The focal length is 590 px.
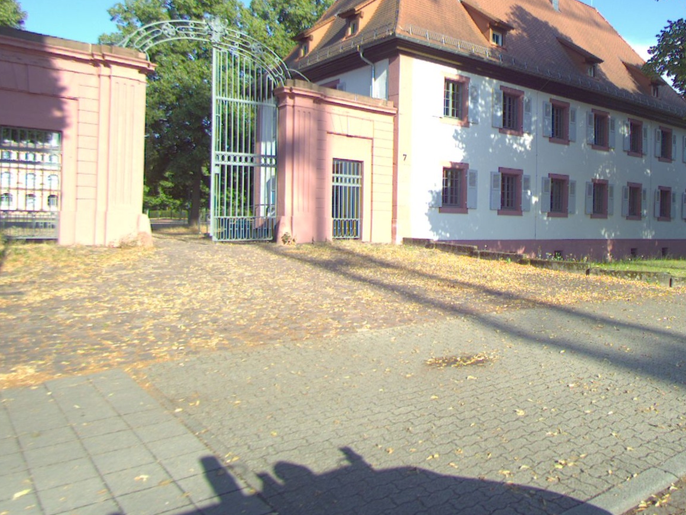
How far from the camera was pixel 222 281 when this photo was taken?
10294 mm

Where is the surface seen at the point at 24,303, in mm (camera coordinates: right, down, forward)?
(-4014, 546, 8156)

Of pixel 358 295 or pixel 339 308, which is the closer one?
pixel 339 308

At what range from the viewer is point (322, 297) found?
8.91 metres

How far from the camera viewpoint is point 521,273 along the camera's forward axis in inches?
508

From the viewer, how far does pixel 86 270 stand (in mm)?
10935

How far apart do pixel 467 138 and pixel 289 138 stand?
690 centimetres

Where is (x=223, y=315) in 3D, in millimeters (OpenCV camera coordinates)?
(-1460, 678, 7635)

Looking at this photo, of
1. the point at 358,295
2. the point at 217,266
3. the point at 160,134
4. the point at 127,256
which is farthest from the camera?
the point at 160,134

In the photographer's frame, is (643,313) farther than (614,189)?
No

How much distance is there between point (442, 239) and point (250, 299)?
12092mm

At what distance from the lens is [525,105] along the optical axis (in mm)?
21772

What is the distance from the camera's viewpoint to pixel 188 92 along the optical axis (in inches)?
1240

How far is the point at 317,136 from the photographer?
17.3 metres

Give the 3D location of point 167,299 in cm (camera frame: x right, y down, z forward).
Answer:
(-235, 54, 847)

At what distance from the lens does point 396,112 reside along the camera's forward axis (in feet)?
61.0

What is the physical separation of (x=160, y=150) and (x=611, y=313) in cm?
3041

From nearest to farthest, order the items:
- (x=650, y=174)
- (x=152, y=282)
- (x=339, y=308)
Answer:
(x=339, y=308) → (x=152, y=282) → (x=650, y=174)

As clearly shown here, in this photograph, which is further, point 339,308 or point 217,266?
point 217,266

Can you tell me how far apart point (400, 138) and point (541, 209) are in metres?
7.58

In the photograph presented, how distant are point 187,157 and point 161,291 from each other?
24.2m

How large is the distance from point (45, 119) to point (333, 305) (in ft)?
29.4

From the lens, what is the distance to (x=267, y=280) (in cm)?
1048
